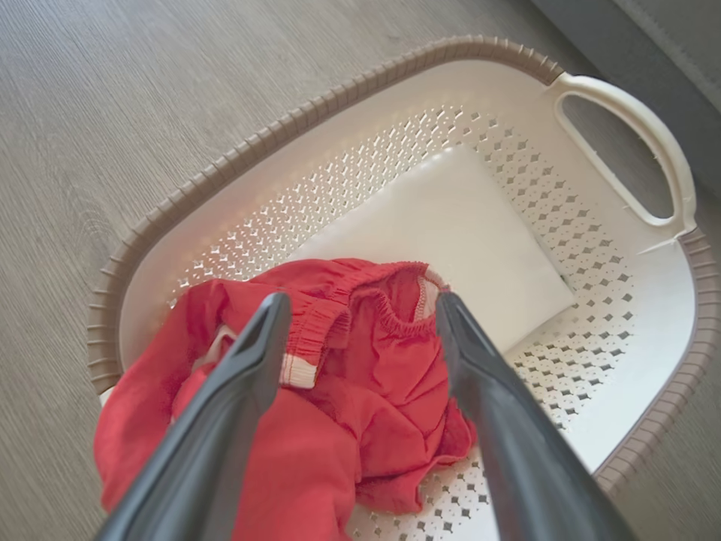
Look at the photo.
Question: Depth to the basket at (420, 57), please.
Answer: 19.9 centimeters

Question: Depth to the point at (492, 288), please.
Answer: 29.8 centimeters

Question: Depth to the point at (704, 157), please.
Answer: 30.5 centimeters

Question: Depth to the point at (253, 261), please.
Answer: 24.4 centimeters

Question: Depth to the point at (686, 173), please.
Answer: 17.9 centimeters

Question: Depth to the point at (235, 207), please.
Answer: 20.1 centimeters

